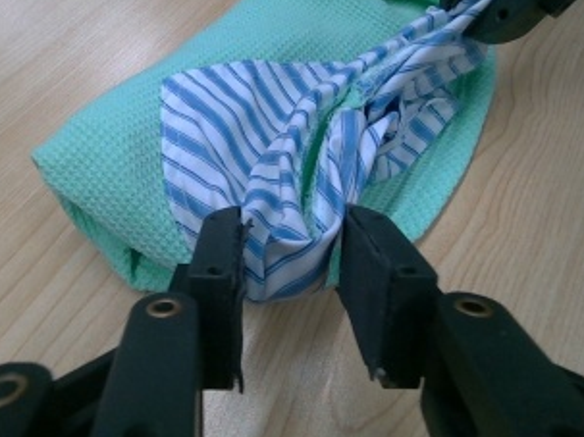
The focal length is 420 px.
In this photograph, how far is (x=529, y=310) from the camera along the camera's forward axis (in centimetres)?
13.6

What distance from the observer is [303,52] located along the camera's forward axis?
17.5cm

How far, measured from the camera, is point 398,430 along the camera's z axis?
121mm

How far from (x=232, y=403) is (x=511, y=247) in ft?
0.341

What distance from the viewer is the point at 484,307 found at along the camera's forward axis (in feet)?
0.239

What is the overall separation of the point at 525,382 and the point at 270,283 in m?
0.060

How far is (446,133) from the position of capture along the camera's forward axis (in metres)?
0.168

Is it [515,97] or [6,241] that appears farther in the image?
[515,97]

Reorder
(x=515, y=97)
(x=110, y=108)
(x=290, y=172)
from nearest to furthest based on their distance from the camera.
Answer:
(x=290, y=172)
(x=110, y=108)
(x=515, y=97)

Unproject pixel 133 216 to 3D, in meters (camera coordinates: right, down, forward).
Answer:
(-0.051, -0.001, 0.130)

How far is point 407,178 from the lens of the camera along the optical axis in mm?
160

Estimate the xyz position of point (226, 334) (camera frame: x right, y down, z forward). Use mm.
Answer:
(-12, 21, 75)

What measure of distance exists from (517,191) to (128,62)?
0.589 ft

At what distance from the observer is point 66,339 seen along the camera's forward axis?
0.440ft

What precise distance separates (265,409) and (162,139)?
0.295 ft

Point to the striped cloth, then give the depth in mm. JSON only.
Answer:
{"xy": [293, 170], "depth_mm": 117}

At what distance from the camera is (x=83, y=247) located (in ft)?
0.494

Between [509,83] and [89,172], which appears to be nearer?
[89,172]
